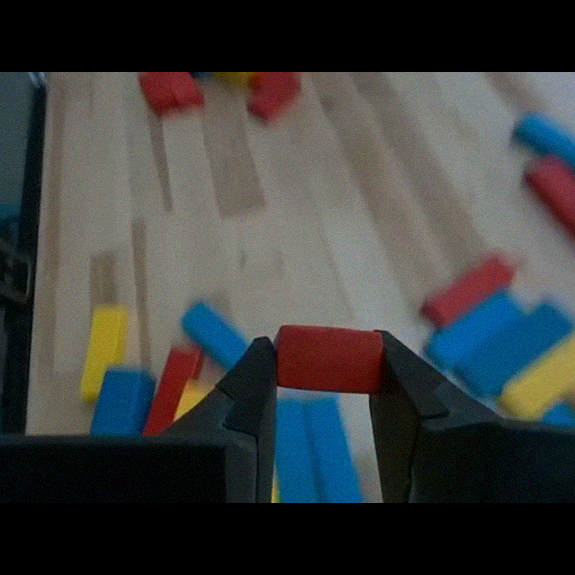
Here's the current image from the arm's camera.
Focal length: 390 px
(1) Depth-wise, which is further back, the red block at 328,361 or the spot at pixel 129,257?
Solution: the spot at pixel 129,257
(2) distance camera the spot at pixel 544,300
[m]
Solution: about 0.292 m
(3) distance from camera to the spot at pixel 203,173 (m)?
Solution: about 0.397 m
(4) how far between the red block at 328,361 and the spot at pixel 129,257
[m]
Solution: about 0.313 m
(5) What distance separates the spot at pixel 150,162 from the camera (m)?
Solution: about 0.411 m
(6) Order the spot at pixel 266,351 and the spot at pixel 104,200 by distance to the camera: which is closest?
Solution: the spot at pixel 266,351
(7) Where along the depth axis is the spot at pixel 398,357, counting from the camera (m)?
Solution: about 0.088 m
